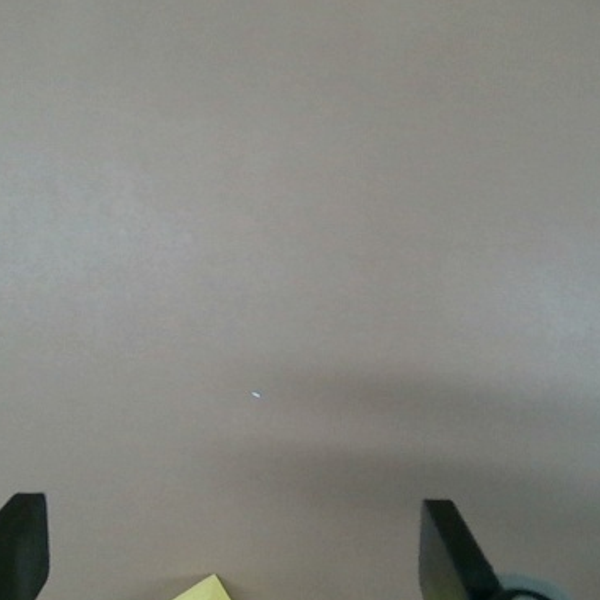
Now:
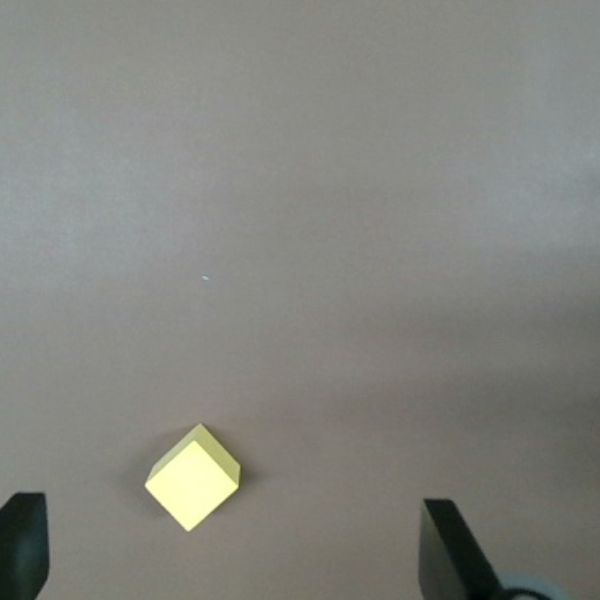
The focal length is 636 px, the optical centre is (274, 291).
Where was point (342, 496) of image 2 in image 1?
out of view
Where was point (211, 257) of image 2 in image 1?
[268, 370]
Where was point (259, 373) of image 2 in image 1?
[299, 524]
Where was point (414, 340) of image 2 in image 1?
[495, 517]
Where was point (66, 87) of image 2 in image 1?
[134, 135]
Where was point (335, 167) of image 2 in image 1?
[437, 290]
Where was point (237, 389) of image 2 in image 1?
[269, 540]
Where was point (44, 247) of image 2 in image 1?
[67, 320]
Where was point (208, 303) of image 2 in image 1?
[253, 426]
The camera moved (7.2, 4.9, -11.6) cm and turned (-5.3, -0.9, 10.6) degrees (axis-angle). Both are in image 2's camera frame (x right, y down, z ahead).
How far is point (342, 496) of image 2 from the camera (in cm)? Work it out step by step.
In image 1: out of view, so can't triangulate
Depth ≈ 64.4 cm
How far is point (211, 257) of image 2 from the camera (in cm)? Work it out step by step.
In image 1: (268, 370)
Lens distortion: small
Corrected for the turn = (268, 370) rotated by (5.3, 0.9, -10.6) degrees = (287, 310)
Shift in x = 287 - 211 = 76 px
Pixels from centre = 287 - 274 = 13 px
Depth = (focal length · move right - pixels from centre · move ahead) / shift = (636 · 7.2 - 13 · (-11.6)) / 76 = (4579.2 - (-150.8)) / 76 = 4730 / 76 = 62.2 cm
